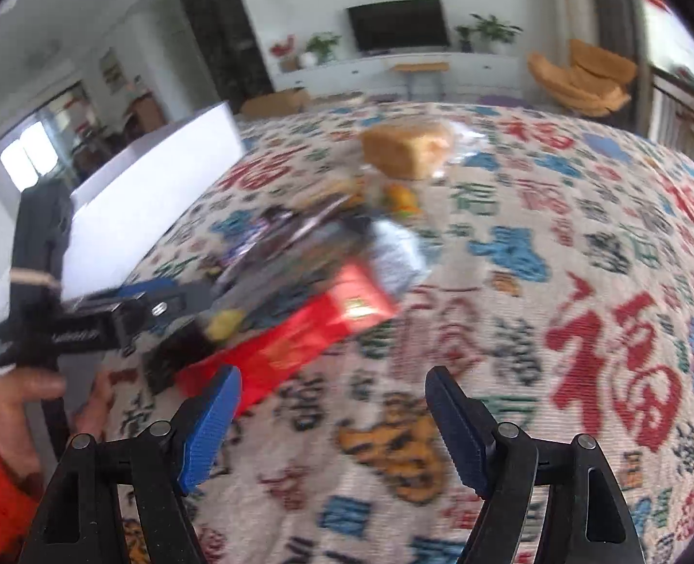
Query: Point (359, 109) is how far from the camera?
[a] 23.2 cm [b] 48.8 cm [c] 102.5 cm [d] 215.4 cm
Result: b
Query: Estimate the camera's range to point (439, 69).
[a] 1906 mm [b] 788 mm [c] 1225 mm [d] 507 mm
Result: a
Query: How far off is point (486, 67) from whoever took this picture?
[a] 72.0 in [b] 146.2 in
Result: a
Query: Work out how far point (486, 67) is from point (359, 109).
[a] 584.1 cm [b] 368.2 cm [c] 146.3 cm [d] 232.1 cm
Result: d
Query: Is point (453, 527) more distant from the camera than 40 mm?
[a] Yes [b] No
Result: a
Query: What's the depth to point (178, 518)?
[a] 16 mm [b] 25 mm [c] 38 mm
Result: c
